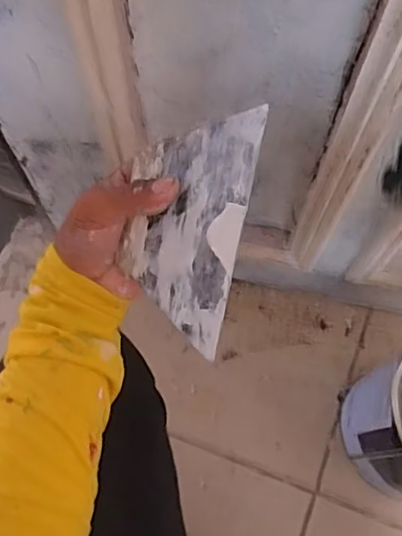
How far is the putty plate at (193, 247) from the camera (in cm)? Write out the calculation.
Edge pixels: (266, 103), (211, 360)
Actual size ≈ 16.2 cm
Size in pixels = √((266 - 211)² + (360 - 103)²) = 263 px
Focal length ≈ 560 px
Depth = focal length · actual size / size in pixels = 560 · 16.2 / 263 = 34.5 cm
